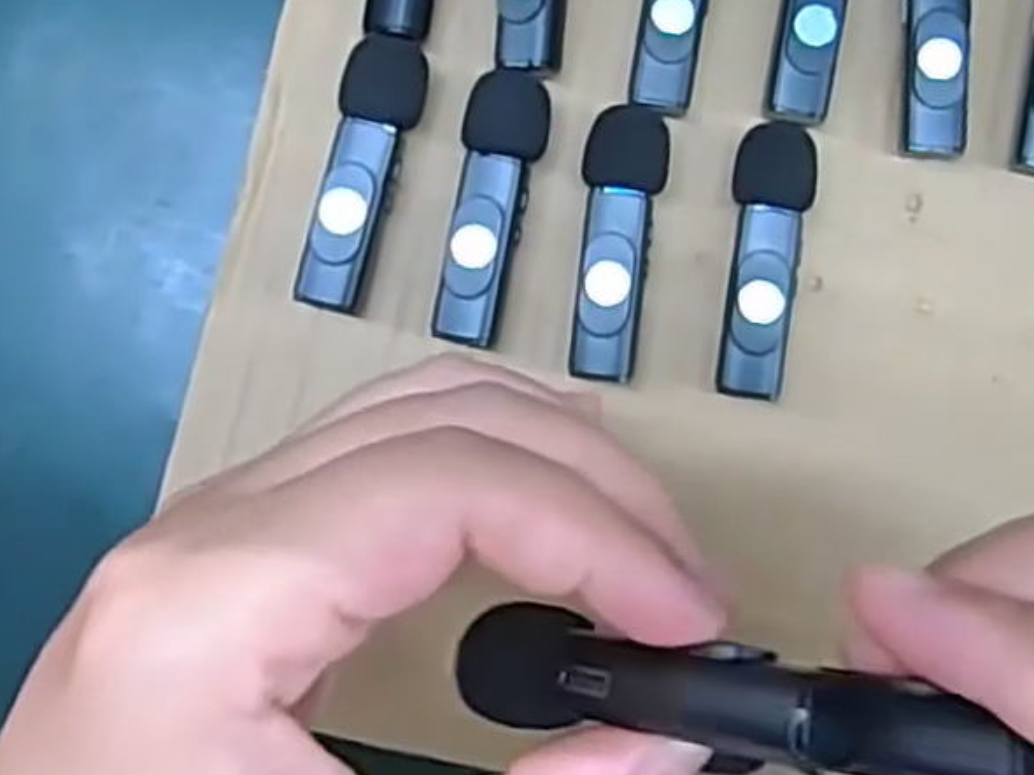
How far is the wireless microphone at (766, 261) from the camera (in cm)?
28.4
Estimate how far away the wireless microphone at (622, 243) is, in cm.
28.2
